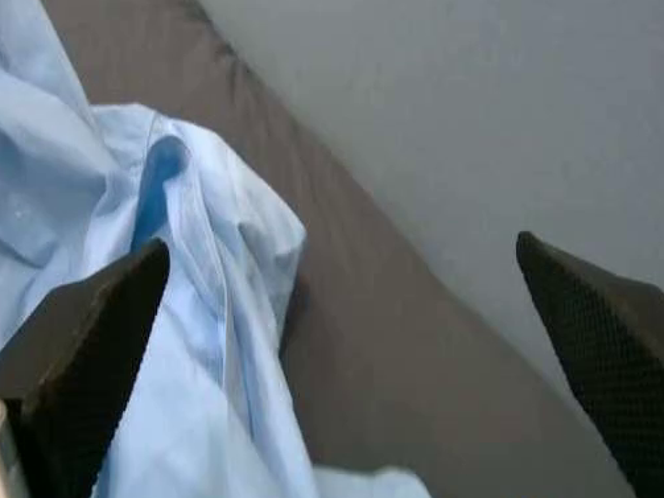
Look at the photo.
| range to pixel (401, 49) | 17.1 in. |
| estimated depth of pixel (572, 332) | 3.9 in. |
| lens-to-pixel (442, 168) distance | 16.9 in. |
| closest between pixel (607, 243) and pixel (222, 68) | Pixel (607, 243). |
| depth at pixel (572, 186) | 13.7 in. |
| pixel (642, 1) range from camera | 11.6 in. |
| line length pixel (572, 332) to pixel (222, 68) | 20.2 in. |
